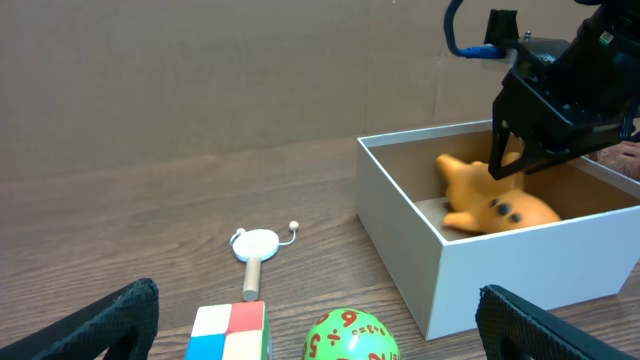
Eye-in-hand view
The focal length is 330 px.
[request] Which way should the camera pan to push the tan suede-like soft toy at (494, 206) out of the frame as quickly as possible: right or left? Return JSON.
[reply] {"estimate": "left"}
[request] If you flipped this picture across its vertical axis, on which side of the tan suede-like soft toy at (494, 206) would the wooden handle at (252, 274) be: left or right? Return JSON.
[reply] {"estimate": "right"}
